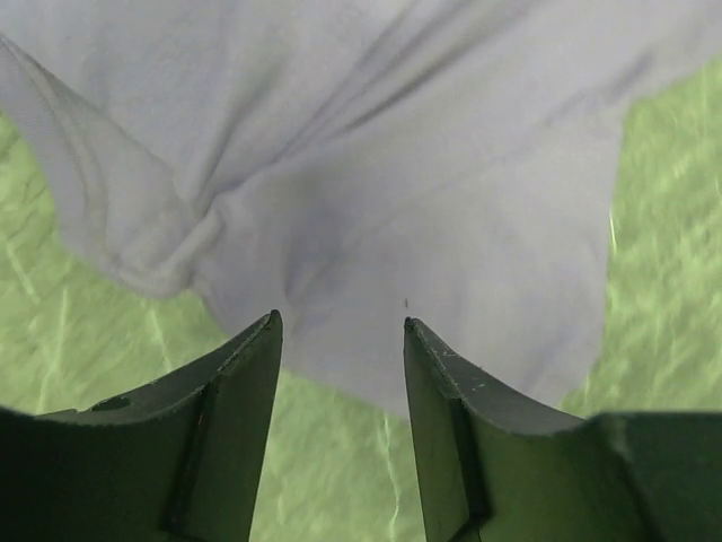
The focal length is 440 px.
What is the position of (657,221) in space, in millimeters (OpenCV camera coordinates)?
(178, -31, 261)

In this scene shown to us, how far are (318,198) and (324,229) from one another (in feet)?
0.053

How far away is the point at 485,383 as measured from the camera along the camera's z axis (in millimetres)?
90

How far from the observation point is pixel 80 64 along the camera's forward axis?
0.630 feet

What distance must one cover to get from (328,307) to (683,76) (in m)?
0.234

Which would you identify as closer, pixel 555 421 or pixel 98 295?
pixel 555 421

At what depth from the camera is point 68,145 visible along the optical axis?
19.8cm

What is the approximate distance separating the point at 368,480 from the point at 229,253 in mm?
159

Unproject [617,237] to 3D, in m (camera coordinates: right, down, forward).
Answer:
(0.153, -0.021, 0.259)

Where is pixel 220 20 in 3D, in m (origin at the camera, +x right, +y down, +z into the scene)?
(-0.063, -0.114, 0.197)

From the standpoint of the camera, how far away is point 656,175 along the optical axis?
254 mm

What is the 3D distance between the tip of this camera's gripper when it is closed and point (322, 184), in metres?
0.096

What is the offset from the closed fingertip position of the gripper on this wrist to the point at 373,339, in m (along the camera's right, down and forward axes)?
(0.014, 0.019, 0.096)

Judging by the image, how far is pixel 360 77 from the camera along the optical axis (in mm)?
213

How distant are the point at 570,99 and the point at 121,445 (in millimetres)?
257

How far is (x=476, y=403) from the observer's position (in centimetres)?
7.8

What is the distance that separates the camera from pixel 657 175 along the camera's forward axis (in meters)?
0.254

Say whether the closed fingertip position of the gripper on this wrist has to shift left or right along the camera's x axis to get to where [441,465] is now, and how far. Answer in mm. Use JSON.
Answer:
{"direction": "right", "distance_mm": 21}

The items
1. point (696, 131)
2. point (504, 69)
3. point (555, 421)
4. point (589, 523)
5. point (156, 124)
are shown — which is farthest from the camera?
point (696, 131)

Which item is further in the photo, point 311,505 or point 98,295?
point 311,505

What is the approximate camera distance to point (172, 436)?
6.4cm

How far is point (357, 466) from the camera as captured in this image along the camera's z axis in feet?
0.861

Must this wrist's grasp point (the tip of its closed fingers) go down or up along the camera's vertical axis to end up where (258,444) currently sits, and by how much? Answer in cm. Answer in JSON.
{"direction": "down", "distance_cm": 2.8}

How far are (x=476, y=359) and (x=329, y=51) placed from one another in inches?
7.25

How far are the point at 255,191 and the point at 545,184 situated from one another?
15.6cm

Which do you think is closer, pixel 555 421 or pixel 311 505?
pixel 555 421

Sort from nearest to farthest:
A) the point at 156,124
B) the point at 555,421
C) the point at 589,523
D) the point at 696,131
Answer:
the point at 589,523 → the point at 555,421 → the point at 156,124 → the point at 696,131
